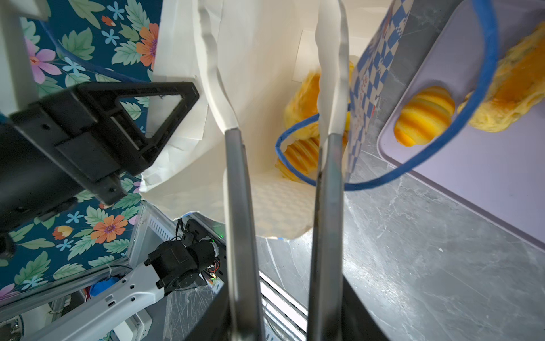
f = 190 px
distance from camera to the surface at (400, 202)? 334 millimeters.
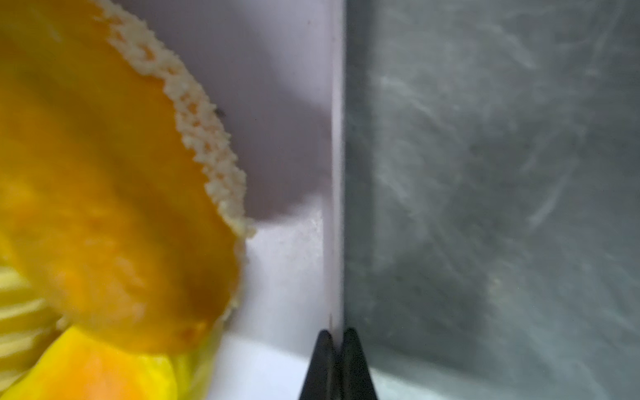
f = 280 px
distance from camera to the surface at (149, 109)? 64 millimeters.
